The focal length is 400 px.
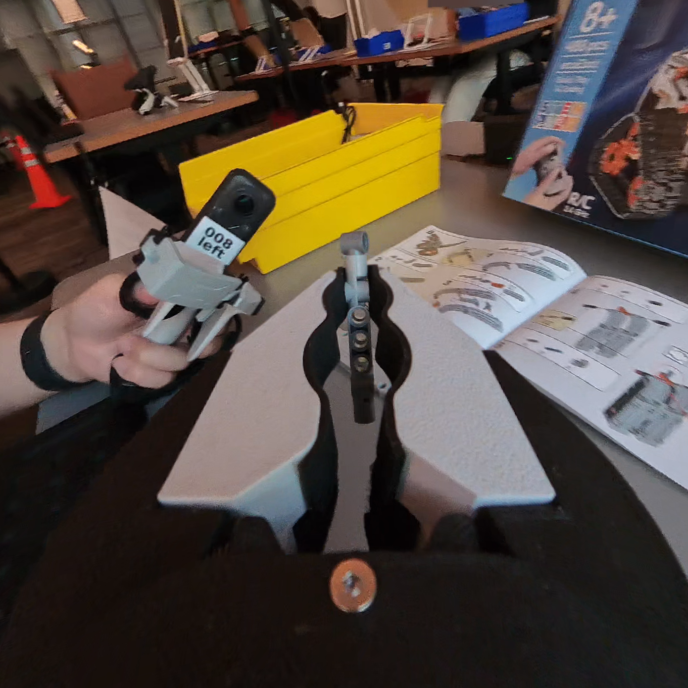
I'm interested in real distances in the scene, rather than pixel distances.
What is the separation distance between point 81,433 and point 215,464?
0.866ft

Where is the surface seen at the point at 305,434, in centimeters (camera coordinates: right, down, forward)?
(-0.7, 1.6, 7.7)

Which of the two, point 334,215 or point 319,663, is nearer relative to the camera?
point 319,663

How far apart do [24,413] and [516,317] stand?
1.832 feet

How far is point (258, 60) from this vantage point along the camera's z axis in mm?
4262

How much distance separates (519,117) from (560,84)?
176 mm

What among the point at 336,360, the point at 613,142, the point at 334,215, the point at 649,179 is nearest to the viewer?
the point at 336,360

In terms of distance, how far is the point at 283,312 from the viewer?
0.363 feet

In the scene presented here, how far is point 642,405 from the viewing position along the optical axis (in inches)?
8.29

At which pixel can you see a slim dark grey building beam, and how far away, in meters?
[361,368], 0.133 meters

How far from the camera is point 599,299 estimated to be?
0.270 m

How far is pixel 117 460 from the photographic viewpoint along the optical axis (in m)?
0.074

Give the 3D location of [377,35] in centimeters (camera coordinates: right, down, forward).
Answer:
(22.3, -198.4, 237.1)

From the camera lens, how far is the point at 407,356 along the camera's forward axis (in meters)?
0.094

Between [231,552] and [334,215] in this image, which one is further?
[334,215]

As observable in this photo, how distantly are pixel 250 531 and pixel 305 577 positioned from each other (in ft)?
0.041

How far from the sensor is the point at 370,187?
1.484 ft

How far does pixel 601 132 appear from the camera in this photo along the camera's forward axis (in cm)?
29.5
